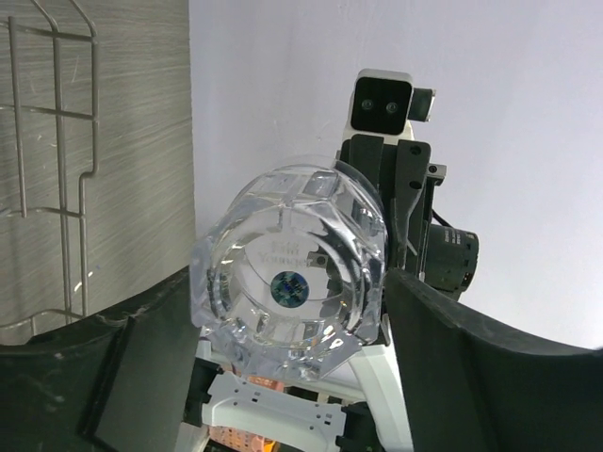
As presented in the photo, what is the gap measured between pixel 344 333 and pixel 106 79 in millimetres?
430

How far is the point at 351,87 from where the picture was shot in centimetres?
59.7

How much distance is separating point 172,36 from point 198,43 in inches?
2.92

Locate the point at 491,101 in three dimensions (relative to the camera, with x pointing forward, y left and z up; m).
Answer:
(0.556, -0.288, 0.191)

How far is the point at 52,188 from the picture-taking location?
37.4cm

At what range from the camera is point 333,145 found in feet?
2.12

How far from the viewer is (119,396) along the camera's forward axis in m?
0.07

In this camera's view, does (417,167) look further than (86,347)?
Yes

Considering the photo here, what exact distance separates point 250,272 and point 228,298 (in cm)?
1.1

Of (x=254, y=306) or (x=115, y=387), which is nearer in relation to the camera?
(x=115, y=387)

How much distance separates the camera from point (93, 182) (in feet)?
1.41

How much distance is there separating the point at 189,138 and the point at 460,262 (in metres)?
0.49

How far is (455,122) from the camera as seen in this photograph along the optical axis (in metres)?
0.58

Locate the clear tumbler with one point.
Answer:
(293, 283)

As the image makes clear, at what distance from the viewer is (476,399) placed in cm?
7.3

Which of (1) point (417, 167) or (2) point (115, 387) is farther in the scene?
(1) point (417, 167)

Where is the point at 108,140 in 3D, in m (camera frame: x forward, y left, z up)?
(0.440, 0.231, 0.104)

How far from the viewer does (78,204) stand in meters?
0.41
